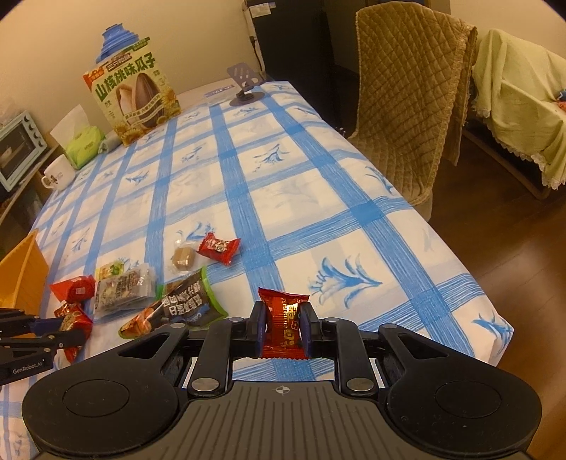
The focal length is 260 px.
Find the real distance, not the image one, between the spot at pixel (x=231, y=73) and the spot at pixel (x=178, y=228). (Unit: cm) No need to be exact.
Roughly 41 centimeters in a straight line.

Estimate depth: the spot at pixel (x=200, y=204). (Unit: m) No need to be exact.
Maybe 0.32 meters.

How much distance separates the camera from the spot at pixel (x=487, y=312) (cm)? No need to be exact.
17 centimeters, roughly.

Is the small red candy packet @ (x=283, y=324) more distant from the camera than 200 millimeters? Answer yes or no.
no

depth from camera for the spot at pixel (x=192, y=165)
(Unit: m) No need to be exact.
I'd estimate 0.40 meters.

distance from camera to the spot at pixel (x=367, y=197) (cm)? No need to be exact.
27 centimeters.

